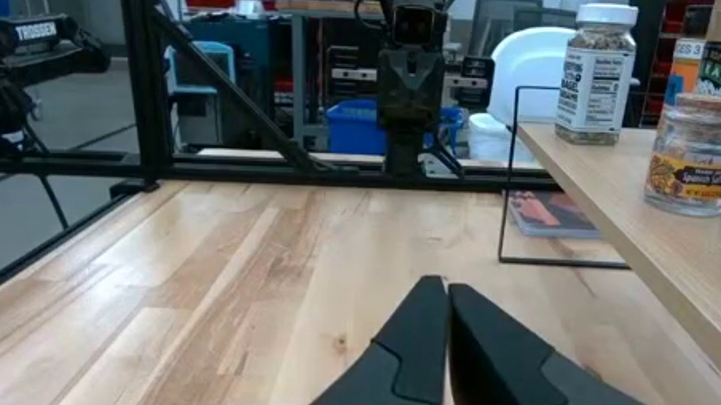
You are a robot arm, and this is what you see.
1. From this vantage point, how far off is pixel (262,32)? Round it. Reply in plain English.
The depth is 247 cm.
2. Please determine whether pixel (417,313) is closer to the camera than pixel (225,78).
yes
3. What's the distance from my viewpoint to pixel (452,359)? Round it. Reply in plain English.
I'd estimate 9 cm.
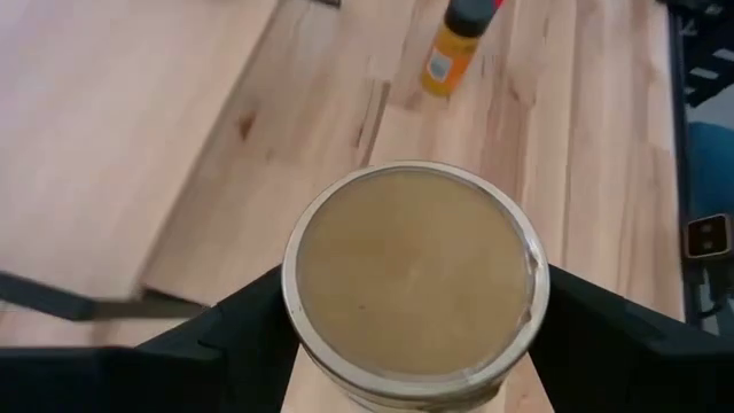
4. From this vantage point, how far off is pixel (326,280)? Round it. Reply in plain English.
The depth is 8 cm.
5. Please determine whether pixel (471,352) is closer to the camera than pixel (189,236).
yes
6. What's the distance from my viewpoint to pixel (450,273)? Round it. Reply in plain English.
I'd estimate 8 cm.
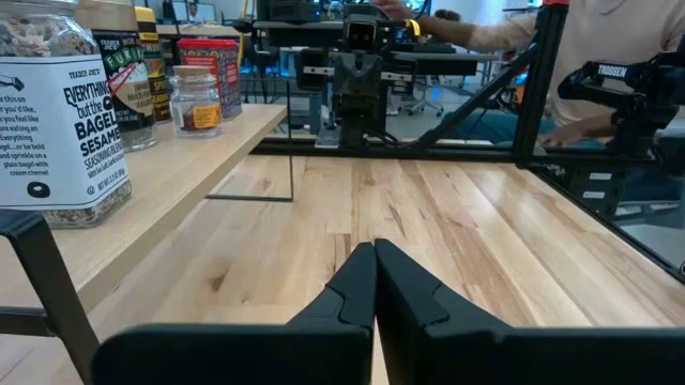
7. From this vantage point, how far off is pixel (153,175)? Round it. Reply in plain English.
The depth is 23 cm.
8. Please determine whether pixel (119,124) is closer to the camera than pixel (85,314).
no
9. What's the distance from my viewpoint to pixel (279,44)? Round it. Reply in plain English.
I'd estimate 124 cm.
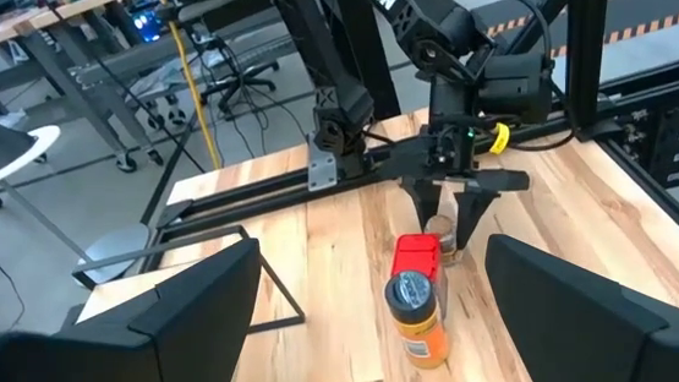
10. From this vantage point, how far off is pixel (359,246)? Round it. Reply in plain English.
The depth is 57 cm.
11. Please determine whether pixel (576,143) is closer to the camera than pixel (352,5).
yes
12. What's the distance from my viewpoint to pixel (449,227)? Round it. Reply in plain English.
I'd estimate 50 cm.
